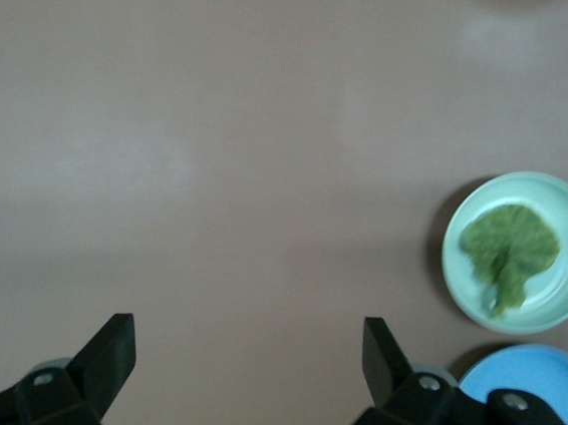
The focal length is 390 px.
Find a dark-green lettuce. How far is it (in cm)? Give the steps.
Pixel: (509, 246)
Edge pixels: (475, 272), (555, 236)
Span in the image = √((555 − 475)² + (272 − 236)²) = 88 px
True span ≈ 10.7 cm
Depth = focal length × true span / span in the image = 390 × 10.7 / 88 = 47.4 cm
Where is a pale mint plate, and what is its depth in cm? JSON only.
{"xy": [564, 295], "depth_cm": 49.1}
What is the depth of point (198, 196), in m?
0.497
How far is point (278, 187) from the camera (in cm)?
49.9
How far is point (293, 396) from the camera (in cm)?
50.6
